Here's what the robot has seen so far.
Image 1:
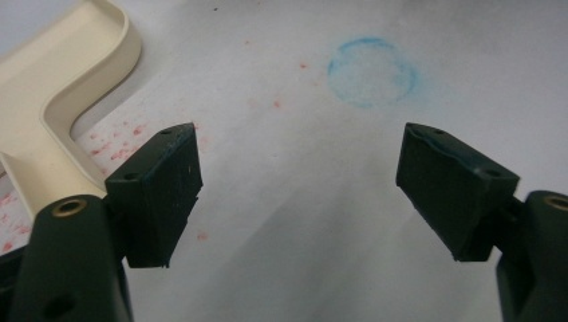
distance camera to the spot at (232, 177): 14 centimeters
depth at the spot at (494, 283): 10 centimeters
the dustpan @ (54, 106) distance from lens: 15 centimeters
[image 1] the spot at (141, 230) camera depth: 8 centimeters
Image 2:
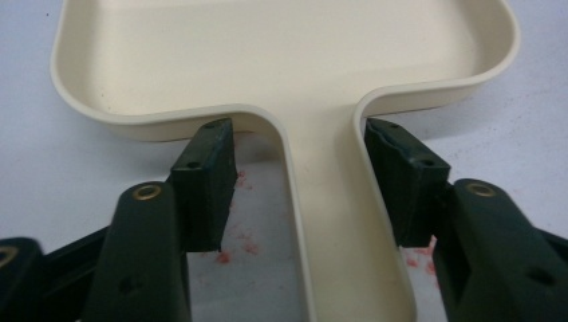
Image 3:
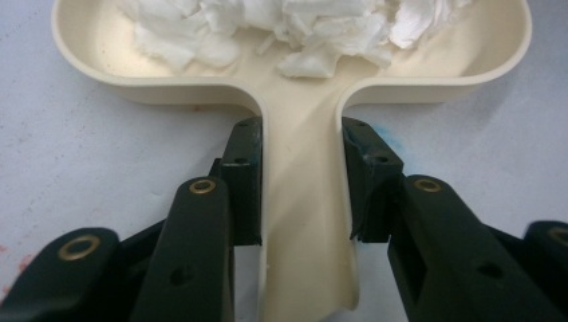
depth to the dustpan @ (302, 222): 9 centimeters
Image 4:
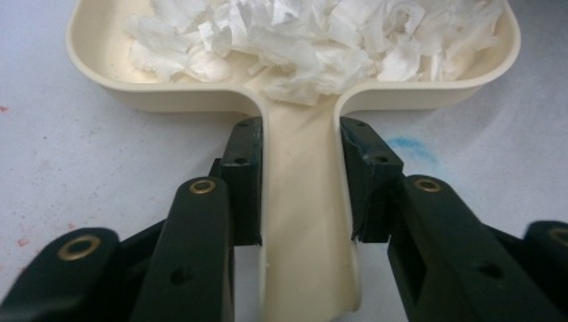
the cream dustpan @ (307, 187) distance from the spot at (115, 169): 9 centimeters
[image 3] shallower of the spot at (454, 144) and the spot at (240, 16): the spot at (240, 16)
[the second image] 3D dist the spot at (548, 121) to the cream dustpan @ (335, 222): 10 centimeters
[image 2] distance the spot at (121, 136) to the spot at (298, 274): 8 centimeters
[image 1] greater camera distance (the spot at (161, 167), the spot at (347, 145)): the spot at (347, 145)
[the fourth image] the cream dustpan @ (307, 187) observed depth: 10 centimeters
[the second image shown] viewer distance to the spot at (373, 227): 10 centimeters
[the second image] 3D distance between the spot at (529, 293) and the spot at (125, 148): 12 centimeters
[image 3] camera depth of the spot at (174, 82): 9 centimeters
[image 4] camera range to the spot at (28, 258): 12 centimeters
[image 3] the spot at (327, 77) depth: 11 centimeters
